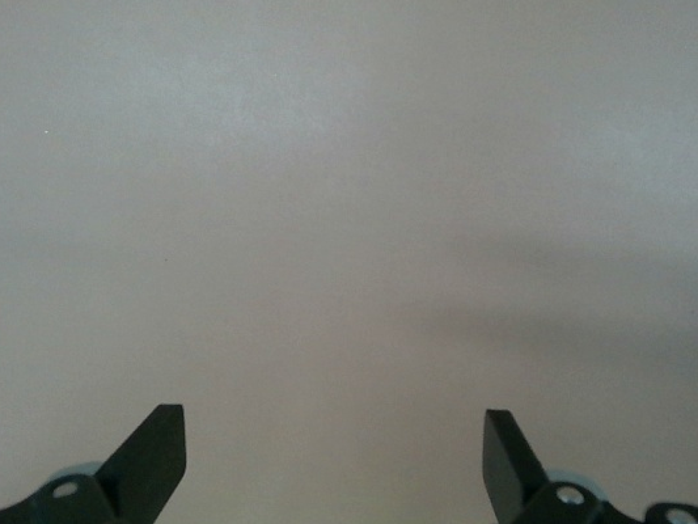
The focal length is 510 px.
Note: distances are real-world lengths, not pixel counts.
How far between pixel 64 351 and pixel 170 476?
60.4 centimetres

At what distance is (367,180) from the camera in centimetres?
59.2

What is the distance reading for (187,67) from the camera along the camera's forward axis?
58.7 cm

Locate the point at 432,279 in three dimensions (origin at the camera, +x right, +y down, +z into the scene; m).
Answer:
(0.100, 0.021, 0.606)

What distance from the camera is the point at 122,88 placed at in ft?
1.961

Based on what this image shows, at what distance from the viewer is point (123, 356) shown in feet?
2.150

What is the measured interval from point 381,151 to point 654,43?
32.5 centimetres

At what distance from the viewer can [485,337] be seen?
61.2 centimetres

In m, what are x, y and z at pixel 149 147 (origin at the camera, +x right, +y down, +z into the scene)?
(-0.237, -0.137, 0.607)

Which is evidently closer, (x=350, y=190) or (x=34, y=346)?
(x=350, y=190)

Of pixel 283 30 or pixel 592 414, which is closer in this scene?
pixel 283 30

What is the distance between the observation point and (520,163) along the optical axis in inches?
22.62

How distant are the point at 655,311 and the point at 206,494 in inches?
24.06

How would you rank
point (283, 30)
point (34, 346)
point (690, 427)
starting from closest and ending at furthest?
point (283, 30), point (690, 427), point (34, 346)

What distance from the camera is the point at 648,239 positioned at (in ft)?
1.892

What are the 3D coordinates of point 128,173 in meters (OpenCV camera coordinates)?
(-0.264, -0.107, 0.615)

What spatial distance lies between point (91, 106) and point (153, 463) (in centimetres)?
58.5

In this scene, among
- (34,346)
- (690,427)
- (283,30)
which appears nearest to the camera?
(283,30)

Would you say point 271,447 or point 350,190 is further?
point 271,447

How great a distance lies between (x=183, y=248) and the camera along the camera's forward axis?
625 millimetres

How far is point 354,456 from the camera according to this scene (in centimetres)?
65.3

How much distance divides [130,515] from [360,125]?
0.512 metres

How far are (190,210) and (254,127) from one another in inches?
4.98
